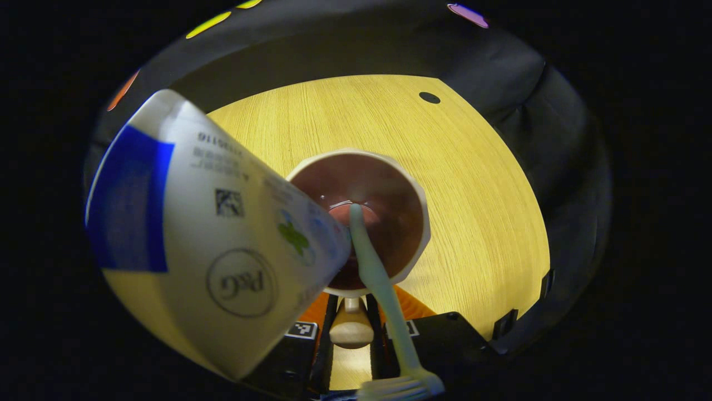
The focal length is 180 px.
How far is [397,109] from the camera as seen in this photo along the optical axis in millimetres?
353

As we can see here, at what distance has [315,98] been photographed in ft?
1.146

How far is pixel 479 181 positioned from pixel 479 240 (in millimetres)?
147

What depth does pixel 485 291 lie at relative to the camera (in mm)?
245

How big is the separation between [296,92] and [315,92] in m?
0.050

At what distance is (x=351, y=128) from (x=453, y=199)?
25.5 cm

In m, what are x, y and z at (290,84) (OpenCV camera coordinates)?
(-0.175, -0.374, 0.361)

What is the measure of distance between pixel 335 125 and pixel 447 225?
310 mm

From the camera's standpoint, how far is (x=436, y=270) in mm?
262

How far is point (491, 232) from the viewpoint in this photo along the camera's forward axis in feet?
0.930

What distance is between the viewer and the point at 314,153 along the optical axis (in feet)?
1.030

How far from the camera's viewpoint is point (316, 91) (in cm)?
35.6

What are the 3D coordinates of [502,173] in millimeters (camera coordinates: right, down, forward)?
(381, -89, 330)

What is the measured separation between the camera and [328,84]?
363mm

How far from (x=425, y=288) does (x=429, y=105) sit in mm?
473

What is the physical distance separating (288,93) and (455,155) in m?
0.440

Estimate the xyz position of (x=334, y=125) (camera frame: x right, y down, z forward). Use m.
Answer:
(-0.040, -0.183, 0.332)

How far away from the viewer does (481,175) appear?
32.2 centimetres
